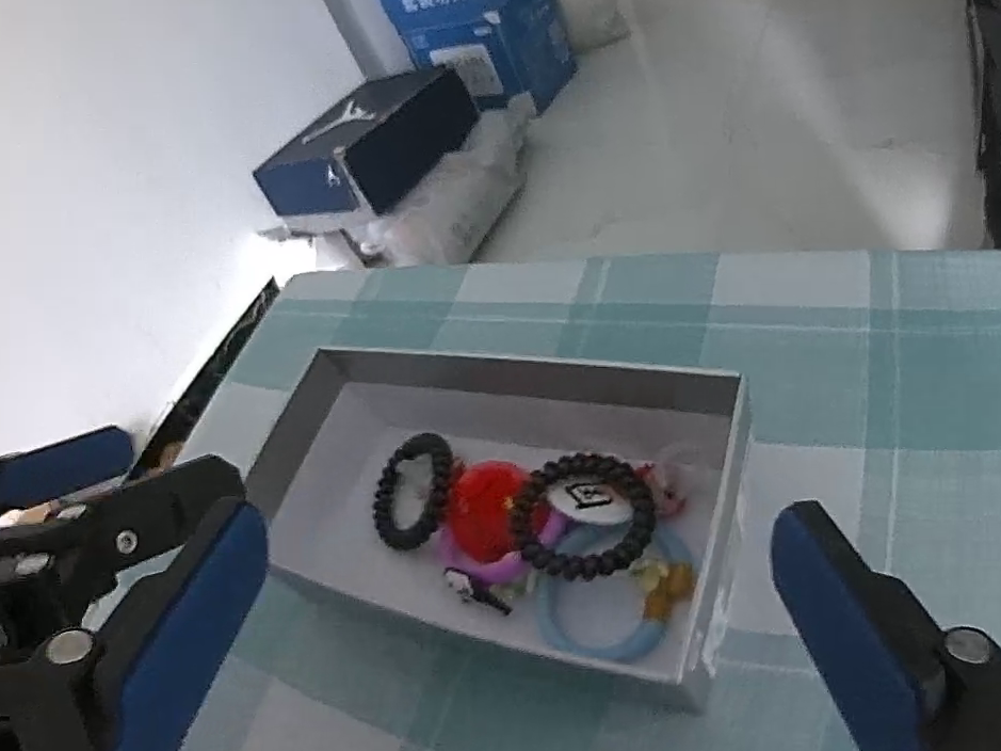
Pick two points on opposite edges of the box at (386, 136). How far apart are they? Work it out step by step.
Physical size ~ 39.5 cm
Opposite edges: (286, 219), (457, 78)
Size in the image = sqrt((457 - 286)**2 + (219 - 78)**2) = 222 px
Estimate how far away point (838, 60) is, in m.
1.18
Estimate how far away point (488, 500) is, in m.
0.24
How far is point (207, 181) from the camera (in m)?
1.02
